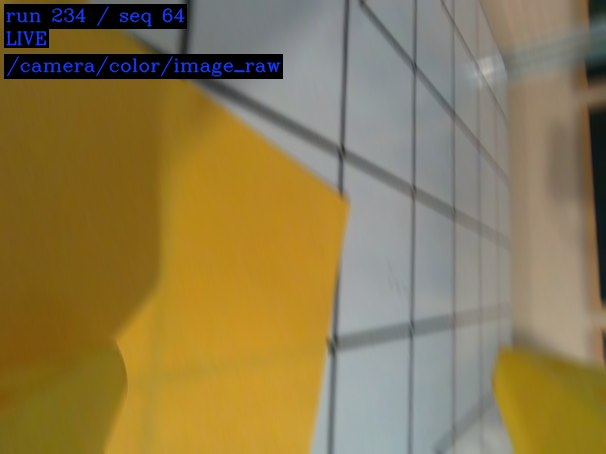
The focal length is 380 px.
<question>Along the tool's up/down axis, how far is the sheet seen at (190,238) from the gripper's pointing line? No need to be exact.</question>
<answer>Up 14 mm.</answer>
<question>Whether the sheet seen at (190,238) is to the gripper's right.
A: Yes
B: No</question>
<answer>B</answer>
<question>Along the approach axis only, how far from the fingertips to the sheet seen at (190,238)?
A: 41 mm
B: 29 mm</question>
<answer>A</answer>
